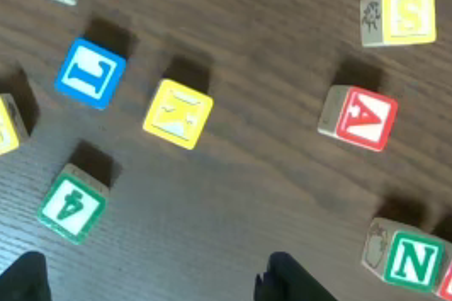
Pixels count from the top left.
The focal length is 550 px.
Operator: Is the yellow cube located at [182, 106]'s width under 60 mm? (yes/no)
Robot: Yes
Operator: Depth reading at the yellow cube located at [182, 106]? [mm]
Robot: 299 mm
